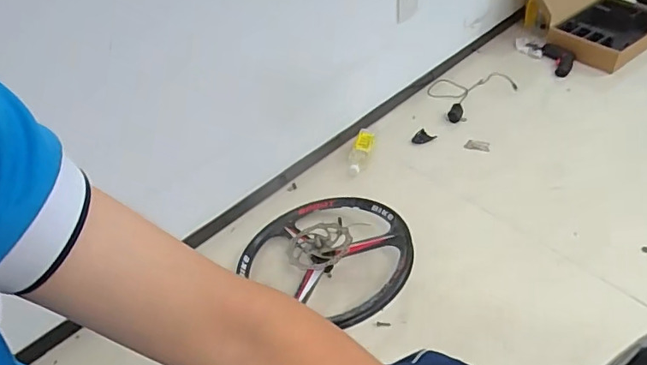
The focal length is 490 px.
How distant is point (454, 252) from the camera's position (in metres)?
1.25

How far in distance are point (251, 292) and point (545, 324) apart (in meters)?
0.98

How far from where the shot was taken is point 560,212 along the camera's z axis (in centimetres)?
127.0

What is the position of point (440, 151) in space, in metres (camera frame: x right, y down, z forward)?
(0.354, -0.095, 1.480)

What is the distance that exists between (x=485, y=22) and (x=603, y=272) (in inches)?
40.89

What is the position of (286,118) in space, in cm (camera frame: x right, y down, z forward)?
(-9.8, -16.8, 128.0)

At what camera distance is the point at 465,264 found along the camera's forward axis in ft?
4.03

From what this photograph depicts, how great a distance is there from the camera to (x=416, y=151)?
146.9cm

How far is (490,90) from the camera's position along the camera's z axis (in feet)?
5.51

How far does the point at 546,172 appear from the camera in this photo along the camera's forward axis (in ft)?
4.49

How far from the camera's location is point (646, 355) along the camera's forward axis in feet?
1.47

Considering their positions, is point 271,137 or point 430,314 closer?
point 430,314

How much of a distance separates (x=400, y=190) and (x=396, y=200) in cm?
3.5

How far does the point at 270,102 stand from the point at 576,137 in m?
0.92

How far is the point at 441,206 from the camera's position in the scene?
1.33 meters

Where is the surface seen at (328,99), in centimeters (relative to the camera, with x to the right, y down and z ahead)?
(1.4, -24.1, 142.1)

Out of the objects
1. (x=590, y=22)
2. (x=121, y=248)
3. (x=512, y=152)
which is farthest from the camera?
(x=590, y=22)

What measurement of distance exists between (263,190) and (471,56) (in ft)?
3.30

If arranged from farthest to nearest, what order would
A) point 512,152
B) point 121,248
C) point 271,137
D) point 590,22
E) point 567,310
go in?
point 590,22 → point 512,152 → point 271,137 → point 567,310 → point 121,248

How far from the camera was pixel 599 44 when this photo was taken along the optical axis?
1692mm

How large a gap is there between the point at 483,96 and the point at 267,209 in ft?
2.78

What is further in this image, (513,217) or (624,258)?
(513,217)

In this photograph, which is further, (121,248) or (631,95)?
(631,95)
